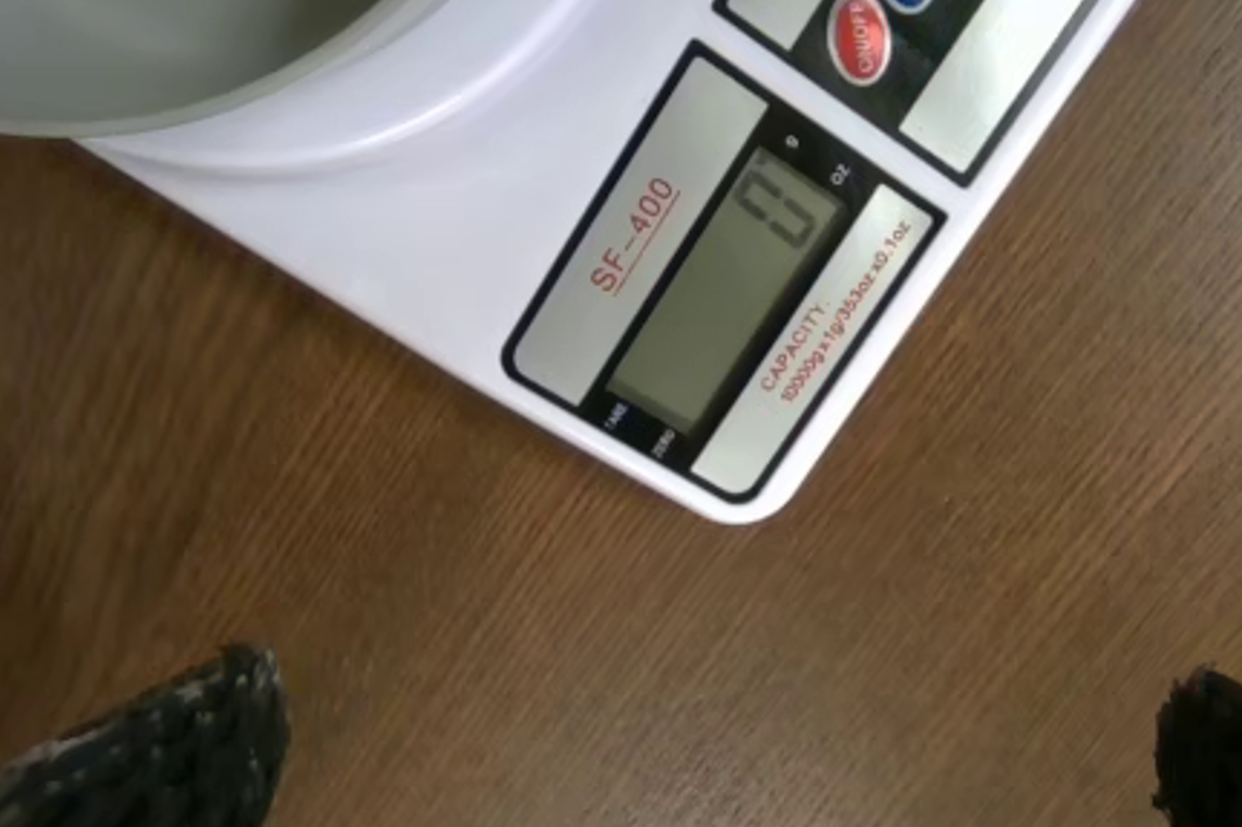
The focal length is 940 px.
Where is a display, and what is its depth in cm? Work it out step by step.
Location: (759, 243)
Endpoints: (651, 411), (804, 177)
Apparent span = √((804 - 651)² + (411 - 177)²) = 280 px
Physical span ≈ 5.1 cm
Distance = focal length × physical span / apparent span = 940 × 5.1 / 280 = 17.1 cm
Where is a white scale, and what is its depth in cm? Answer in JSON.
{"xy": [638, 180], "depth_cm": 16.5}
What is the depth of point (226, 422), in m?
0.197
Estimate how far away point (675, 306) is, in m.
0.172
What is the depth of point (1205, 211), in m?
0.188
